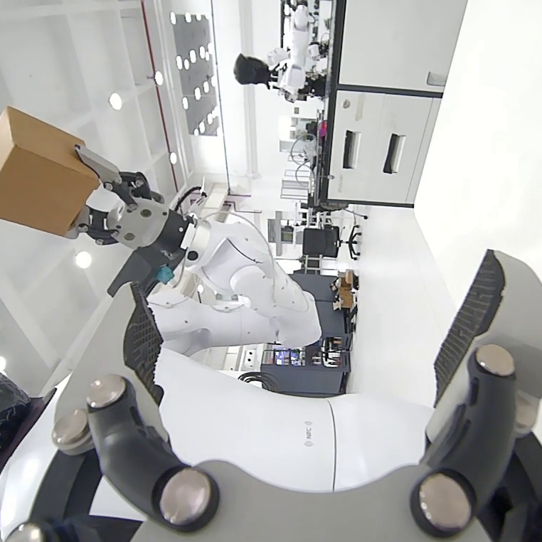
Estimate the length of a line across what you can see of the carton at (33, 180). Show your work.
Actual size ≈ 10.9 cm
Edges: (14, 222), (58, 128)
Size in the image = √((58 − 14)² + (222 − 128)²) = 104 px
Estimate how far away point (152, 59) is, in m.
5.70
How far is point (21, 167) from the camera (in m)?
0.31
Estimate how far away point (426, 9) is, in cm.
80.0
